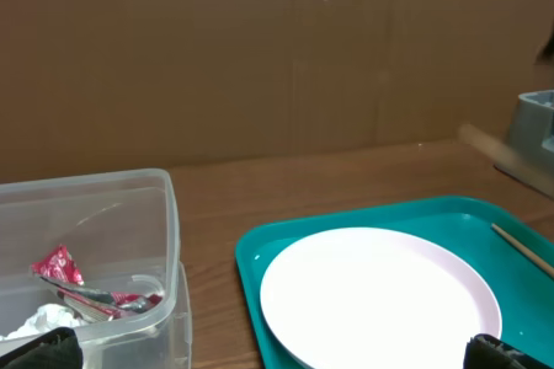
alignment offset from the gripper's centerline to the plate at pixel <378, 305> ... Right 3.5 inches, down 5.8 inches
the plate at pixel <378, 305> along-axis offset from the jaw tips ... 7.7 inches
